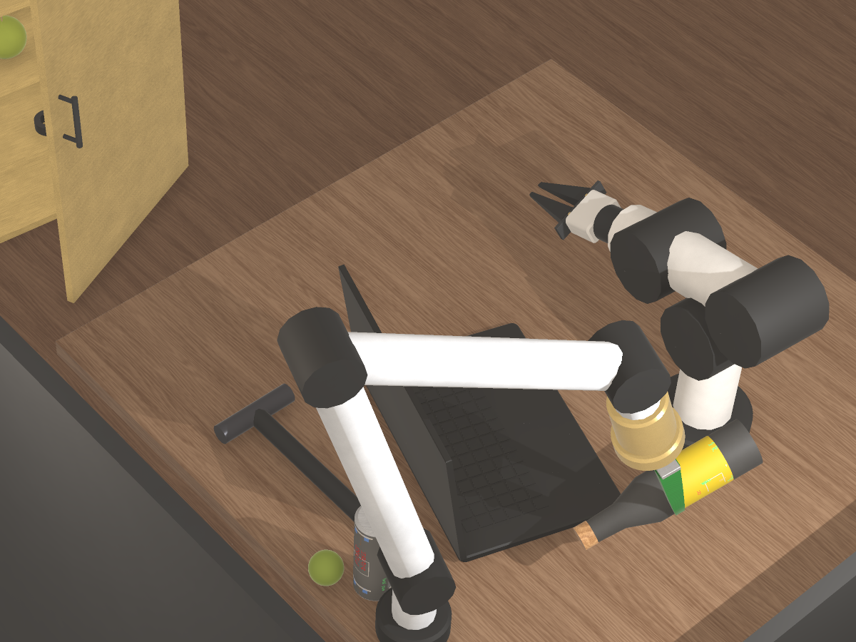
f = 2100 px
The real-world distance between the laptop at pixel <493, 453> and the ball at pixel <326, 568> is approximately 1 ft.
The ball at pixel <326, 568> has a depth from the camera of 8 ft.
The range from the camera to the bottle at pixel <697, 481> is 8 ft.
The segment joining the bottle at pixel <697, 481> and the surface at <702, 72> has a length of 7 ft.
